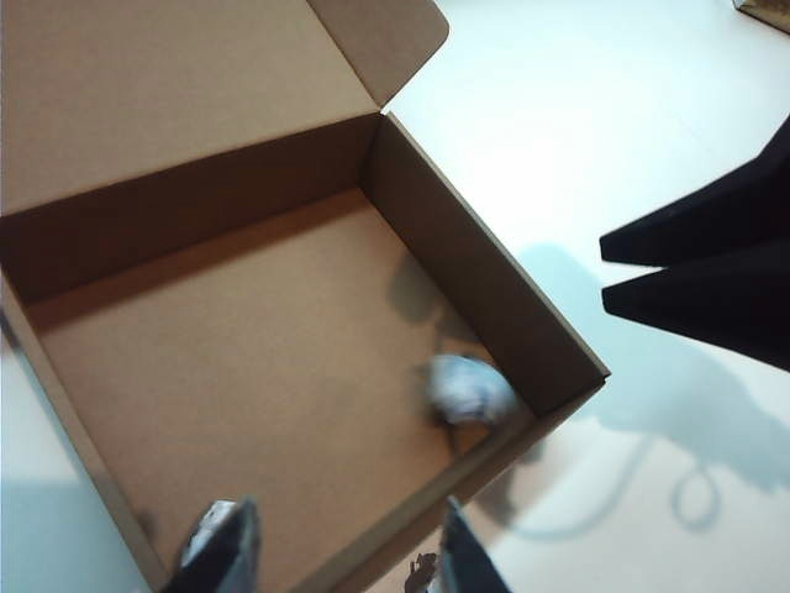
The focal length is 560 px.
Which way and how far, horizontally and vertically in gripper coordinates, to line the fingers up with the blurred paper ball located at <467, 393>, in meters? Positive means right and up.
+0.038, -0.092
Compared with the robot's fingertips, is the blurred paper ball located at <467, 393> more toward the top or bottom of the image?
top
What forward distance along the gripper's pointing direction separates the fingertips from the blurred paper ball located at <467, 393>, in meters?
0.150
